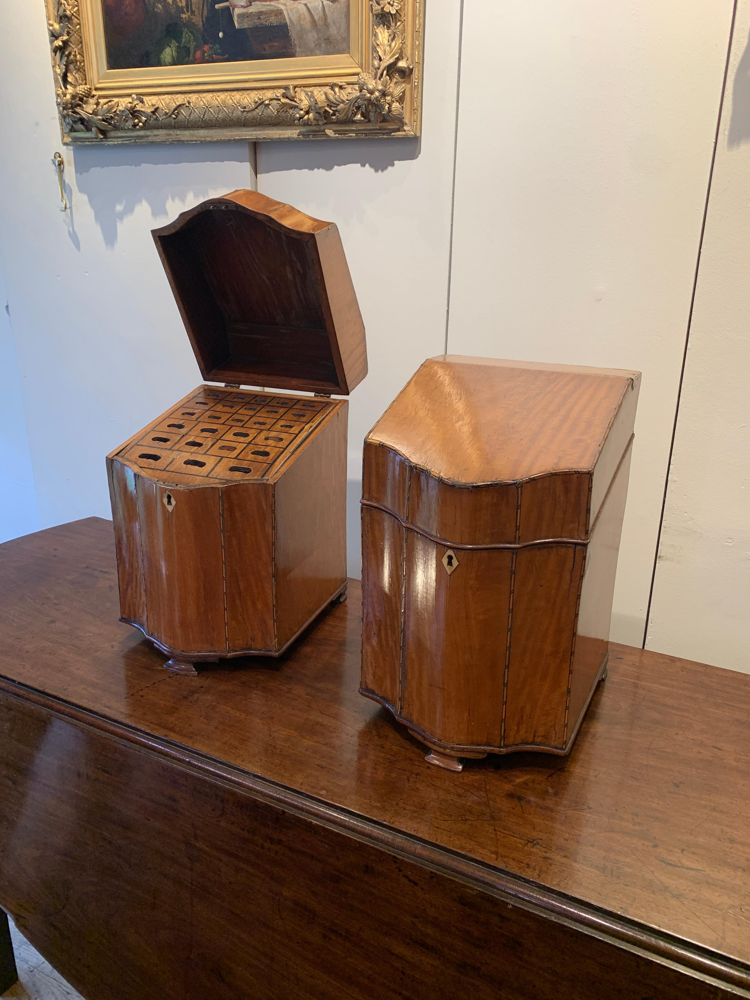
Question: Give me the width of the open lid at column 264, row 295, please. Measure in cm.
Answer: 22.4 centimeters.

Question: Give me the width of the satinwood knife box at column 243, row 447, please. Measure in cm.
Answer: 22.8 centimeters.

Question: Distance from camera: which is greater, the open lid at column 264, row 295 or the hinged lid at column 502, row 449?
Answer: The open lid.

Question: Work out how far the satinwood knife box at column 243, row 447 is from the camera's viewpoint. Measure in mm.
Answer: 1089 millimeters.

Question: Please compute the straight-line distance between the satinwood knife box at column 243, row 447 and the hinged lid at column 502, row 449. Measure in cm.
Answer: 31.4 centimeters.

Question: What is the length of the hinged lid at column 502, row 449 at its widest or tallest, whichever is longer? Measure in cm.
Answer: 25.0 centimeters.

